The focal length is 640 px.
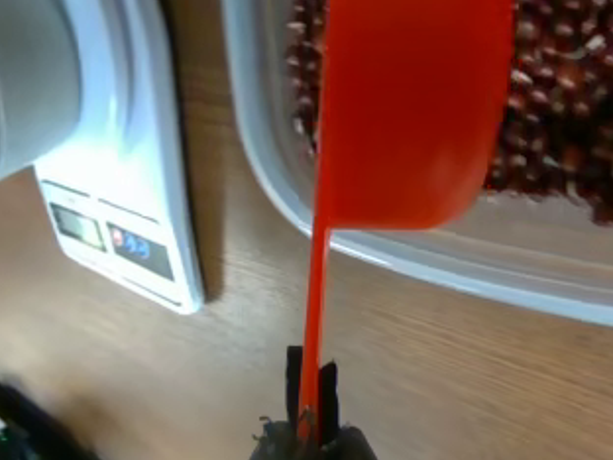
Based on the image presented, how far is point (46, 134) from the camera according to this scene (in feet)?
1.052

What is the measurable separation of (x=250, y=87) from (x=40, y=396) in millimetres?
568

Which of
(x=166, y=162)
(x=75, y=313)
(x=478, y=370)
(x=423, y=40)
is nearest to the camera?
(x=423, y=40)

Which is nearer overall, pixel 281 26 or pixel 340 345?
pixel 281 26

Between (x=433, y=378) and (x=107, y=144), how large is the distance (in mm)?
201

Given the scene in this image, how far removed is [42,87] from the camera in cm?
30.5

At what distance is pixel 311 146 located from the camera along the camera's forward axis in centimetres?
19.5

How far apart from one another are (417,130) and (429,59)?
0.011 metres

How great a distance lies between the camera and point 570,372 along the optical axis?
22.5cm

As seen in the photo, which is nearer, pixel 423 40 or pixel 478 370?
pixel 423 40

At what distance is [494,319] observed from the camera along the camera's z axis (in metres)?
0.241

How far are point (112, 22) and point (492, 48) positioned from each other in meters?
0.247

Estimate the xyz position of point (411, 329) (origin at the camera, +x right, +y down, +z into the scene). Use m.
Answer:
(0.045, 0.042, 0.272)

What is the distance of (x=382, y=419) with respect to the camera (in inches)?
11.89

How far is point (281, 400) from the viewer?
353 millimetres

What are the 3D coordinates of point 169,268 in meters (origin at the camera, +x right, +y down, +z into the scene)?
(-0.076, 0.021, 0.360)

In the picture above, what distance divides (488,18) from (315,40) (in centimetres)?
9.6

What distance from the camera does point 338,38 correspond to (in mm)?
94

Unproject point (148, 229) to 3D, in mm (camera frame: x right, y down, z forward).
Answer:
(-88, -1, 360)

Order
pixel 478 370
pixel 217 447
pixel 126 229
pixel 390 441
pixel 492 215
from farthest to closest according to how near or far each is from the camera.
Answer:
pixel 217 447 → pixel 126 229 → pixel 390 441 → pixel 478 370 → pixel 492 215

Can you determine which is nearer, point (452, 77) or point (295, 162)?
point (452, 77)

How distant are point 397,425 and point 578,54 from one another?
0.643 feet

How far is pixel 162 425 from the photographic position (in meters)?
0.472
